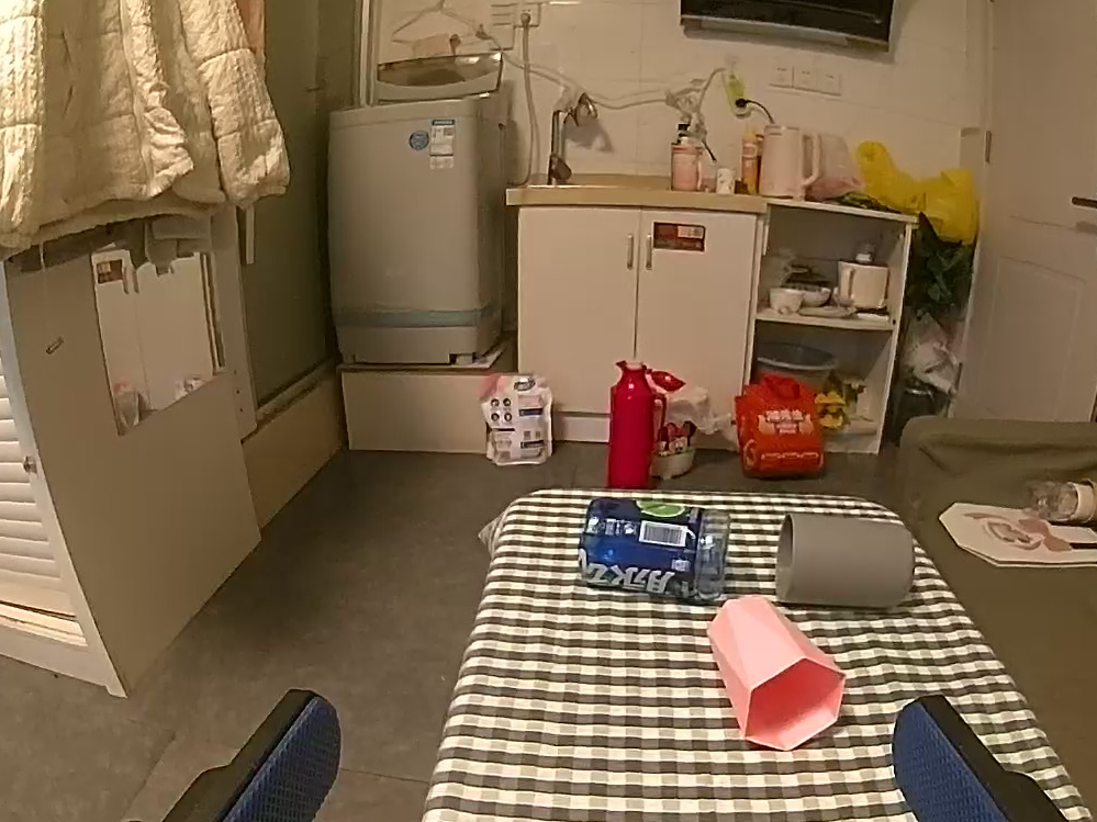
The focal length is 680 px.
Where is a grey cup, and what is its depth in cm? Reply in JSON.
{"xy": [843, 563], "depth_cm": 49.3}
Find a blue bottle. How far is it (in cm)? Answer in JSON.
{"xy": [657, 550], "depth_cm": 50.1}
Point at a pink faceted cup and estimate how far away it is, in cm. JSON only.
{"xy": [774, 673], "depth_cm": 36.4}
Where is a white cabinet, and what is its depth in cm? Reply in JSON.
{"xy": [124, 415], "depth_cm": 99.7}
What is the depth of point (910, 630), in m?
0.492
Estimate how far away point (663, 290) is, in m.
1.918
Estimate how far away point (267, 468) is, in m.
1.617
